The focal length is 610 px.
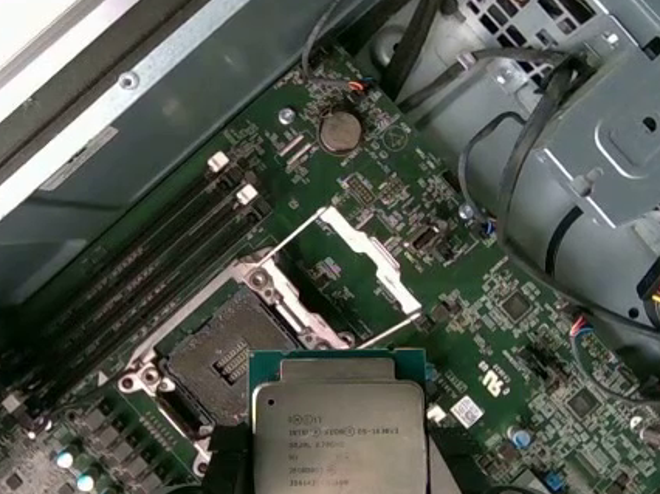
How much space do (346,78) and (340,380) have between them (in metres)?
0.189

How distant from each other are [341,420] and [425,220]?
172 millimetres

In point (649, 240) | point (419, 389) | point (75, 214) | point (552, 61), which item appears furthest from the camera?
point (649, 240)

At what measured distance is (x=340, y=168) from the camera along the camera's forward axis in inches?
11.95

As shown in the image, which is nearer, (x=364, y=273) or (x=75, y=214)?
(x=75, y=214)

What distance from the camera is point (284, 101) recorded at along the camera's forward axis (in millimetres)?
300

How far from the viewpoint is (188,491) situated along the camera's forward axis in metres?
0.115

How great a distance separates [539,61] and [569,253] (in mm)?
100

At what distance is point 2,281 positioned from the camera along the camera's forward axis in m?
0.261

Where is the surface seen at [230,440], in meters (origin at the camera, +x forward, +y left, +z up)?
(0.145, 0.023, -0.045)

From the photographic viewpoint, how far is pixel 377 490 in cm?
14.8

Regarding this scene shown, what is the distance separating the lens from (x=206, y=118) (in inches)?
10.70

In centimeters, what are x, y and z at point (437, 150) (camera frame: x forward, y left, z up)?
(31.9, -5.6, 5.0)

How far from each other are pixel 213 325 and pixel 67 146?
162mm

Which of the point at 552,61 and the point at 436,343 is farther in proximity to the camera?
the point at 436,343

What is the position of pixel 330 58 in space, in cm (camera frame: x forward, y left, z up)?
(30.0, 0.0, 9.4)

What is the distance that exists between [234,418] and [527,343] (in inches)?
5.88

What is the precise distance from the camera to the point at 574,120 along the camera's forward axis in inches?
8.88

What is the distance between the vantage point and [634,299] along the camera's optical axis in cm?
32.4

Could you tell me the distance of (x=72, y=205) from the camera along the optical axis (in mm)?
227

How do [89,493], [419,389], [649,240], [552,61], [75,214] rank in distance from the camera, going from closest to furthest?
[419,389], [75,214], [552,61], [89,493], [649,240]

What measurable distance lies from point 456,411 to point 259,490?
0.184m
